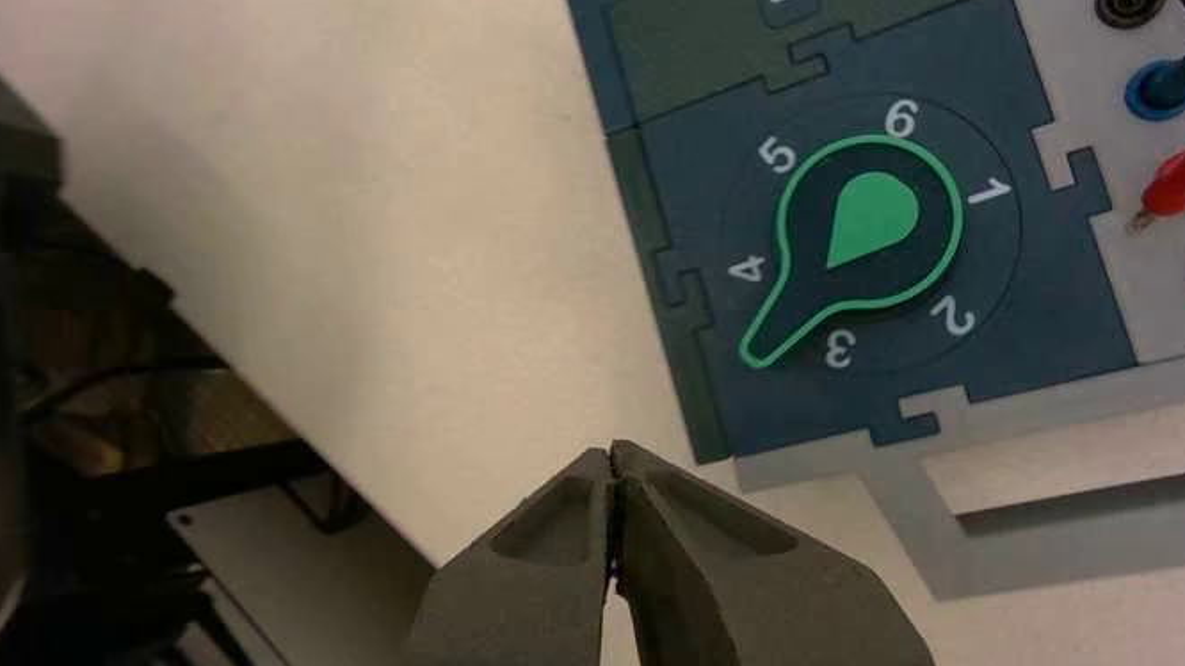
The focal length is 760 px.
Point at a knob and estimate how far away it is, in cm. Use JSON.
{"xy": [865, 239], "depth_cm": 18.1}
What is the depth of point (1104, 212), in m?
0.183
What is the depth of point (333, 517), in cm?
60.4
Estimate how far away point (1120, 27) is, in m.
0.181
